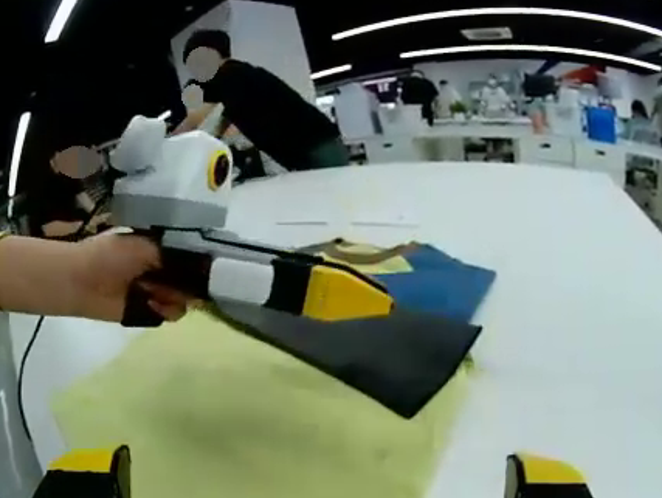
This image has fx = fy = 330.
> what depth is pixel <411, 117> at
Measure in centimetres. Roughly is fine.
243 centimetres
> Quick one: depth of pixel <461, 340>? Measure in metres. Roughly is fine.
0.23 metres
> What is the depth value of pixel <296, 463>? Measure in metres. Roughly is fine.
0.17 metres
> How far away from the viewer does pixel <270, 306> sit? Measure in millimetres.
167 millimetres
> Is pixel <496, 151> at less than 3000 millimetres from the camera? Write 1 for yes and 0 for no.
0
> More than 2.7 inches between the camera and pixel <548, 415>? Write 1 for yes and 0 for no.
1
